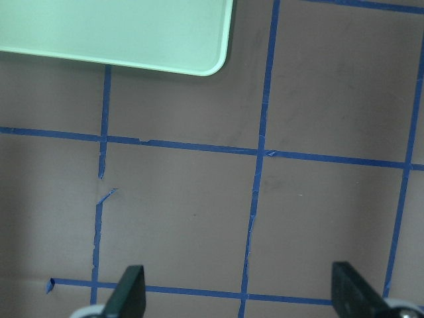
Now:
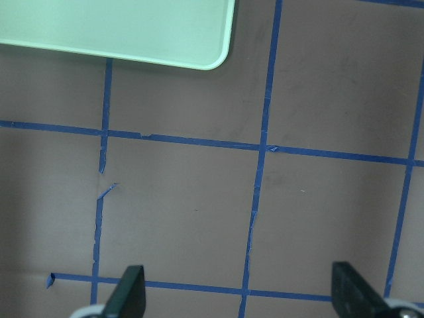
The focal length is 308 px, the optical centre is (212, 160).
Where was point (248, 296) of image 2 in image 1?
[247, 300]
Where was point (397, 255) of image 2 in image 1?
[395, 258]
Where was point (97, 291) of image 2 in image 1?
[97, 296]
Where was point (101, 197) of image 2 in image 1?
[100, 203]
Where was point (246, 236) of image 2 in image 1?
[245, 241]
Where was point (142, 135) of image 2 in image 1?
[140, 140]
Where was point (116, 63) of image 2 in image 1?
[116, 69]
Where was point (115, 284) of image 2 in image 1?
[115, 287]
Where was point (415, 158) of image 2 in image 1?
[411, 162]
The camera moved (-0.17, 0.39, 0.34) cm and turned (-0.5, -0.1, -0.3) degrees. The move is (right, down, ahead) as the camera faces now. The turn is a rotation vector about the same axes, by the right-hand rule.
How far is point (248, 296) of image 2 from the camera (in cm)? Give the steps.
Same point in image 1: (247, 300)
Lens distortion: small
With the camera's turn undone = (247, 300) rotated by (0.5, 0.1, 0.3) degrees = (247, 297)
Shift in x = 247 − 248 = -1 px, too small to triangulate
Estimated depth ≈ 50.3 cm
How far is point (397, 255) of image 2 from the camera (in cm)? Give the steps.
Same point in image 1: (395, 258)
Lens distortion: small
With the camera's turn undone = (395, 258) rotated by (0.5, 0.1, 0.3) degrees = (395, 256)
Shift in x = 395 − 397 = -2 px, too small to triangulate
Estimated depth ≈ 50.0 cm
